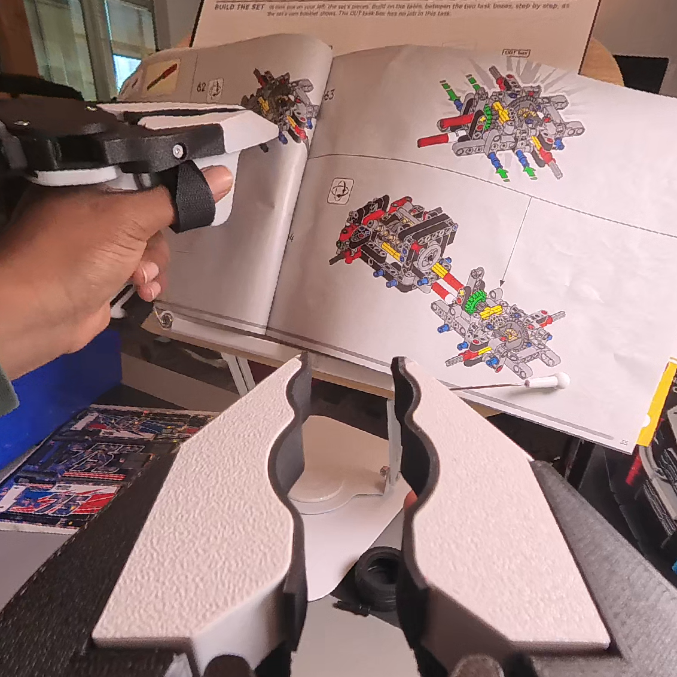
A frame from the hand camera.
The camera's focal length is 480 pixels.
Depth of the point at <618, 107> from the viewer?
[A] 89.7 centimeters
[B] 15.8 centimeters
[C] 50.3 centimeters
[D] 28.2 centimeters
D

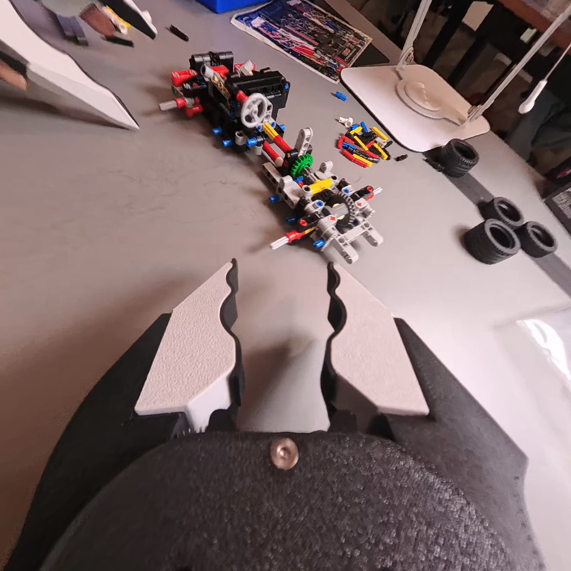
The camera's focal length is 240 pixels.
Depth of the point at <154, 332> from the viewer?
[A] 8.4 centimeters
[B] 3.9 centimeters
A

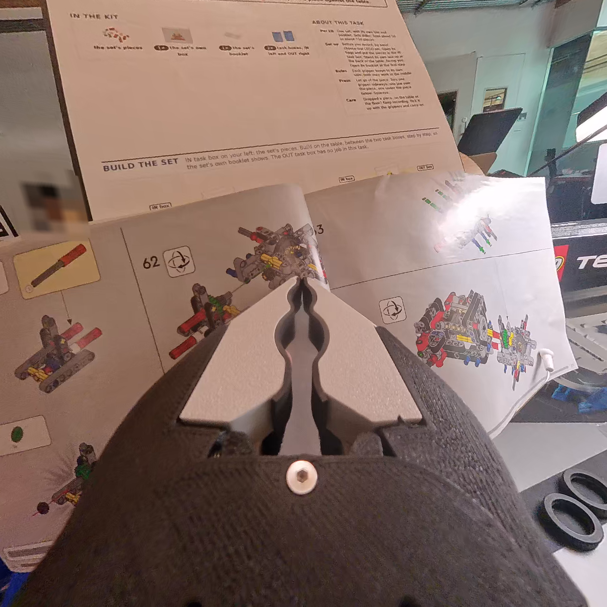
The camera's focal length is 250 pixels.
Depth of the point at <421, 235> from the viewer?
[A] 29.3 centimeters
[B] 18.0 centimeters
B

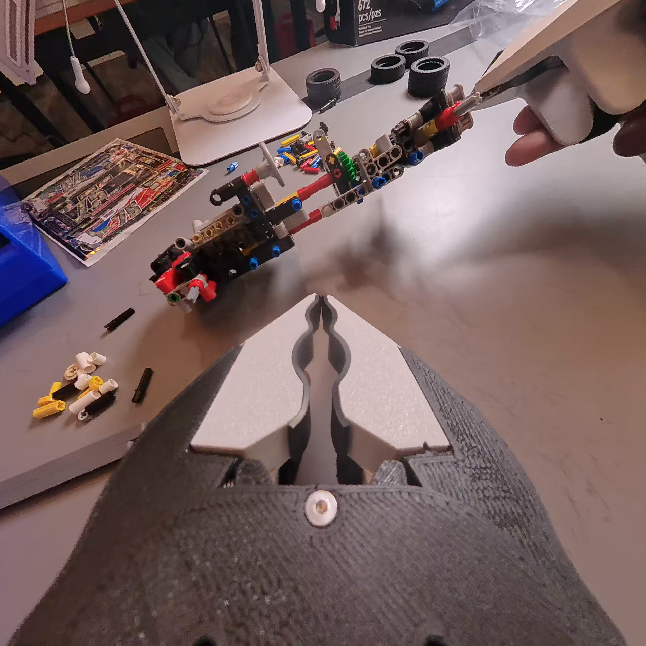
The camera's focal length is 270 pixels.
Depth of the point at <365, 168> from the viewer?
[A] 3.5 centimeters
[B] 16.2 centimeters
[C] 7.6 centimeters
B

